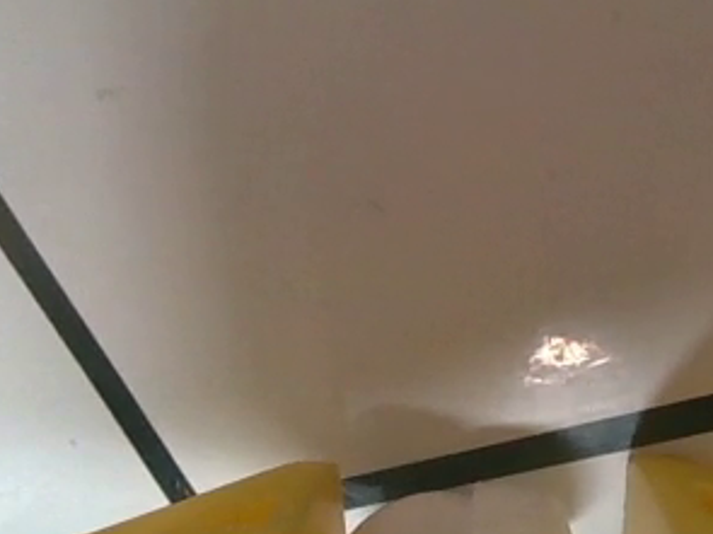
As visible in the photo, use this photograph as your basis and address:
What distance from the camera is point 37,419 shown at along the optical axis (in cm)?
11.2

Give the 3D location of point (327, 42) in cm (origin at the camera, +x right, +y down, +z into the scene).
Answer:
(-0.2, -1.9, 7.8)

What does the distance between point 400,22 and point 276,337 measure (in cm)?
3.5

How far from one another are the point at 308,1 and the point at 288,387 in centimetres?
4.0

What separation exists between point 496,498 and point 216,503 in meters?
0.028

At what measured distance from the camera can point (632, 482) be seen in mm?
87

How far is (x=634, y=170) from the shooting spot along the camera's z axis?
7.6 centimetres

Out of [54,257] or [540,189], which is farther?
[54,257]

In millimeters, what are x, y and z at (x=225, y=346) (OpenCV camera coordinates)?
(-13, 8, 99)

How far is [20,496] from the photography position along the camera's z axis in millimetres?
120

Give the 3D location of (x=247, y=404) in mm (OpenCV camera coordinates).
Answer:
(-11, 14, 102)

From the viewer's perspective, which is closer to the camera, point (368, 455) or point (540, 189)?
point (540, 189)

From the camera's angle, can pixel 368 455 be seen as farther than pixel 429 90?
Yes

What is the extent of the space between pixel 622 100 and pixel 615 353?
24mm

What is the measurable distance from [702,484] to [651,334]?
1.3 centimetres

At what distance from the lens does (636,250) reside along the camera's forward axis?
7.9cm

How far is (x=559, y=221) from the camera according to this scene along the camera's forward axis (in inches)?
3.16

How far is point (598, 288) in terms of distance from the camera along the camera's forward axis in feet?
0.270

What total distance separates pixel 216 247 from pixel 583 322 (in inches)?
1.38

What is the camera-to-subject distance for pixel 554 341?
8.7 centimetres

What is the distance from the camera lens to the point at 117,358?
0.104 meters
